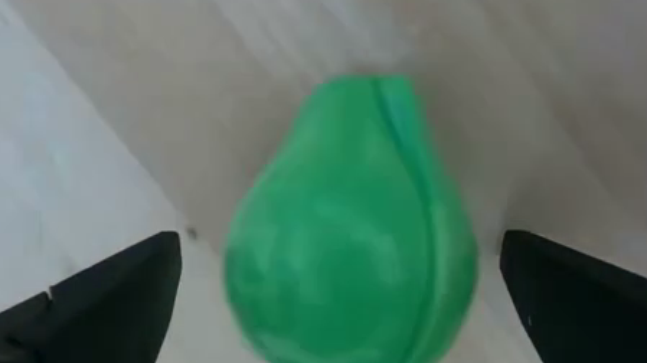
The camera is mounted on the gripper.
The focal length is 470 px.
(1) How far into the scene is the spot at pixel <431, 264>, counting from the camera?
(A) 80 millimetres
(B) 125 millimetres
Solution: (A)
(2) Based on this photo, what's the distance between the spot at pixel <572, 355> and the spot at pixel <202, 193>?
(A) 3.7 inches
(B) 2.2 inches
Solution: (A)
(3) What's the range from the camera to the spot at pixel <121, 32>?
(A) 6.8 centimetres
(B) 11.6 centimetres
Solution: (B)
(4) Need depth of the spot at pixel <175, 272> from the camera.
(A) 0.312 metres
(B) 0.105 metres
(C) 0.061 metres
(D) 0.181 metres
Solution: (B)
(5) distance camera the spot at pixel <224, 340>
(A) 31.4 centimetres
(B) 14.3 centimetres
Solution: (B)
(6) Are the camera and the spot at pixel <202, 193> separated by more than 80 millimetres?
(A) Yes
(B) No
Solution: (A)
